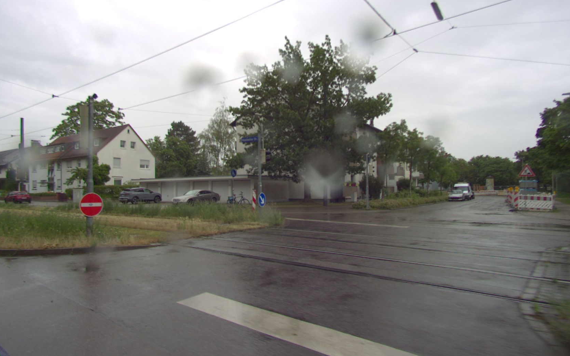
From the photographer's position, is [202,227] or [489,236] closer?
[489,236]

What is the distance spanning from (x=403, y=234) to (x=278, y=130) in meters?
16.4

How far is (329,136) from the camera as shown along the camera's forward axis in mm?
27467

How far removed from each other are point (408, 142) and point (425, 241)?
91.8ft

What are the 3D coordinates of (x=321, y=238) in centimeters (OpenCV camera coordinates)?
(107, 173, 1003)

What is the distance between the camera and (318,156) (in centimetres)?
2848

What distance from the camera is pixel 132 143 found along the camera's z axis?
165 ft

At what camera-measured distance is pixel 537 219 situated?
22.8m

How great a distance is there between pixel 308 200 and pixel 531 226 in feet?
51.1

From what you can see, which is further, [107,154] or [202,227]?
[107,154]

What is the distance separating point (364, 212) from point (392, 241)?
42.1ft

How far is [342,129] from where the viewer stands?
2975cm

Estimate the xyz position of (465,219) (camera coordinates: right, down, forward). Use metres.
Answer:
(8.30, 1.85, 16.24)

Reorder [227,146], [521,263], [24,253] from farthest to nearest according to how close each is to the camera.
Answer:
[227,146]
[521,263]
[24,253]

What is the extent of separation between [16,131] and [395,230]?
54.0m

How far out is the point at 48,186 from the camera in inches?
2089

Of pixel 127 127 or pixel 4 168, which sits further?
pixel 4 168

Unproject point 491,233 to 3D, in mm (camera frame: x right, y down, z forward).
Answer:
(6316, 1661, 10868)

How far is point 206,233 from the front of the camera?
10.6m

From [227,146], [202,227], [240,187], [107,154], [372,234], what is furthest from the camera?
[227,146]

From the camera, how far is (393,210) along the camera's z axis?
24.2m

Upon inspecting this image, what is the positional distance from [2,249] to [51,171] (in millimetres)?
54984

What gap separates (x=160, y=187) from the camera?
3812cm
